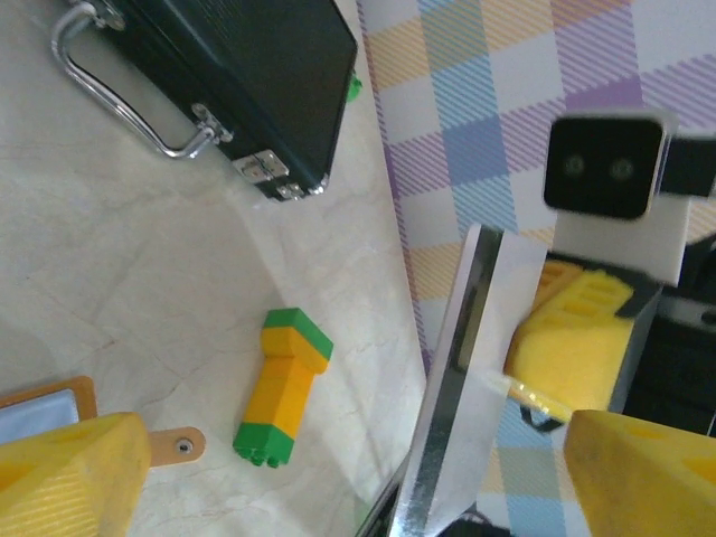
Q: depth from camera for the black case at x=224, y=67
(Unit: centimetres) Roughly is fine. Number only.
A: 28
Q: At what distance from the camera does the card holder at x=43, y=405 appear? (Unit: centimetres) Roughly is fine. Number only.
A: 22
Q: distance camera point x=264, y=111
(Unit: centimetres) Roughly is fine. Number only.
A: 31
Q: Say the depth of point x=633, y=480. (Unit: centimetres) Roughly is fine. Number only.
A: 7
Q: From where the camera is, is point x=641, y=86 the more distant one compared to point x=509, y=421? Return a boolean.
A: false
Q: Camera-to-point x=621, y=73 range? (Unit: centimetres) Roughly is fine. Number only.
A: 56
